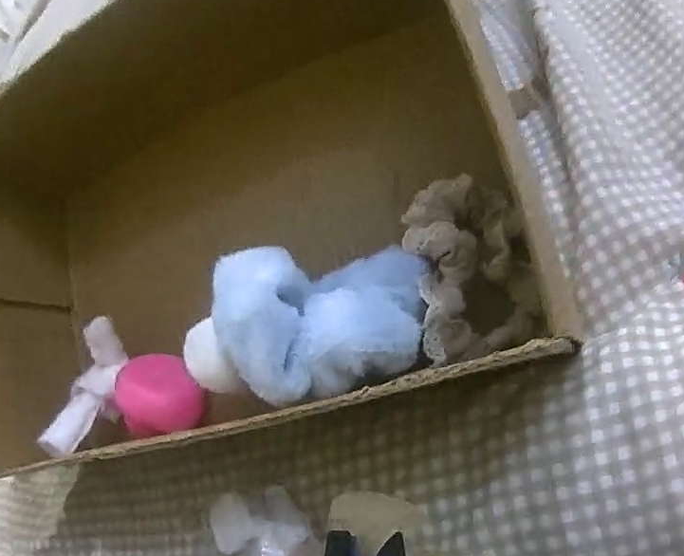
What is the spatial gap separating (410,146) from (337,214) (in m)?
0.05

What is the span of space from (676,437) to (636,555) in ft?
0.12

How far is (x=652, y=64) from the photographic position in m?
0.24

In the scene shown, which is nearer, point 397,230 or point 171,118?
point 397,230

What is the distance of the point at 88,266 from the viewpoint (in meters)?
0.34

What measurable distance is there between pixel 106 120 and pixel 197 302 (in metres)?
0.12

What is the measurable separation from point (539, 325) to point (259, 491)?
123 millimetres

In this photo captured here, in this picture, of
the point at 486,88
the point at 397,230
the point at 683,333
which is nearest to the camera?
the point at 486,88

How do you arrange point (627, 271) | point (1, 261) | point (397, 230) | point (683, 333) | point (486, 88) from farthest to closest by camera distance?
point (1, 261)
point (397, 230)
point (627, 271)
point (683, 333)
point (486, 88)

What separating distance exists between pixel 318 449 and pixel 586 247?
0.429ft

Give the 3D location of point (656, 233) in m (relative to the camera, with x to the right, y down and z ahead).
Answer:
(0.121, -0.022, 0.205)

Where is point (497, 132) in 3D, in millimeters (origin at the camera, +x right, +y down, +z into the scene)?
(39, -38, 142)

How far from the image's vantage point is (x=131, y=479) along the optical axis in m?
0.26

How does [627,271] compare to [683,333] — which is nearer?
[683,333]

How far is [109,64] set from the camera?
25.4cm

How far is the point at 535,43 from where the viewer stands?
27.7cm

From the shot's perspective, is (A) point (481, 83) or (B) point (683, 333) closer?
(A) point (481, 83)

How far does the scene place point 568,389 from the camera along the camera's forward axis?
0.18 m

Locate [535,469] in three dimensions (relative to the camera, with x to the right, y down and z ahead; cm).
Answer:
(6.1, 5.9, 16.9)

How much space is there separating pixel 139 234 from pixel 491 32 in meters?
0.23

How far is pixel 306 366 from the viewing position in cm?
18.9

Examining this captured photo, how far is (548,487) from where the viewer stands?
16.4 centimetres

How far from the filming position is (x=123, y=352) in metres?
0.29
